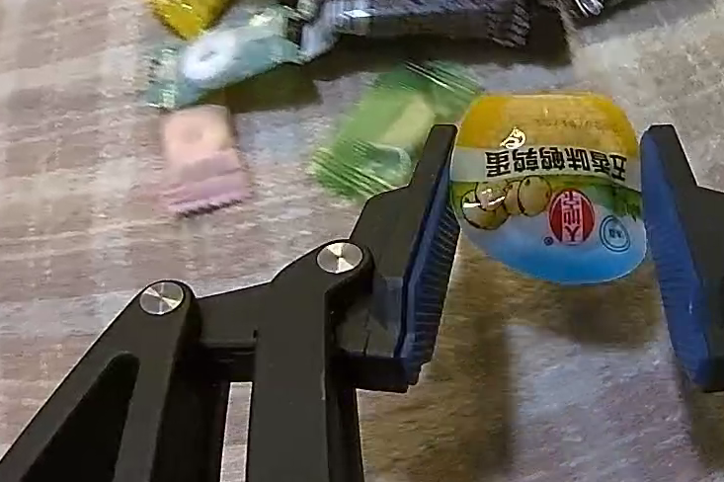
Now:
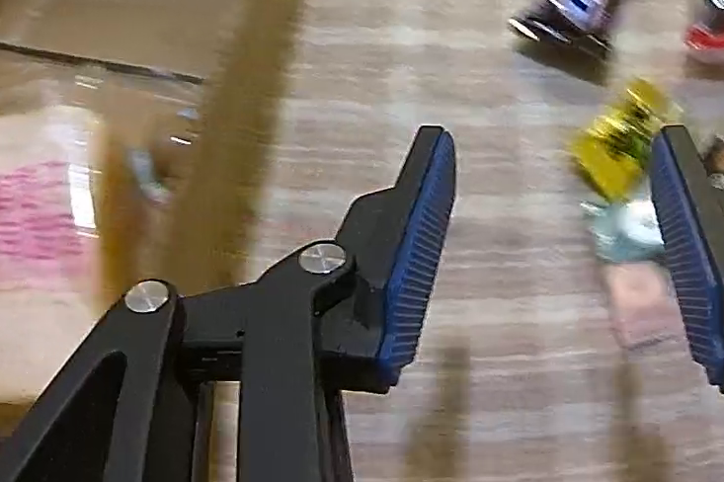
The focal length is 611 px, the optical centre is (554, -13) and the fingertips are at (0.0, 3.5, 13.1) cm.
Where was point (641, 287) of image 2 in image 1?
[195, 138]
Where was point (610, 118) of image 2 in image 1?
out of view
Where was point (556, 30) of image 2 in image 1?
out of view
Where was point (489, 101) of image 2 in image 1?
out of view
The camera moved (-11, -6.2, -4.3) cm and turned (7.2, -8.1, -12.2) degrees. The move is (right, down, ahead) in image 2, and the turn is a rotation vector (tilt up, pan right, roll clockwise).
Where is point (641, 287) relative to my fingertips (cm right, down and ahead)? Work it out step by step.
Match in image 1: (195, 138)
Lens distortion: too large to triangulate
Depth by eye ≈ 18.5 cm
Right of the camera ≈ 2.9 cm
Down from the camera ≈ 10.0 cm
From the fingertips = (right, down, depth) - fingertips = (2.9, 10.0, 18.5) - (0.0, 3.5, 13.1) = (2.9, 6.5, 5.4) cm
Between the fingers? no
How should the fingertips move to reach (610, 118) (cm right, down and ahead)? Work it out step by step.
Match in image 1: out of view, so can't triangulate
Depth by eye ≈ 23.0 cm
Right of the camera = (x - centre x) · depth / focal length = (610 - 554) · 23.0 / 611 = 2.1 cm
Down from the camera = (y - centre y) · depth / focal length = (118 - (-13)) · 23.0 / 611 = 4.9 cm
From the fingertips = (right, down, depth) - fingertips = (2.1, 4.9, 23.0) - (0.0, 3.5, 13.1) = (2.1, 1.4, 9.9) cm
Between the fingers? no
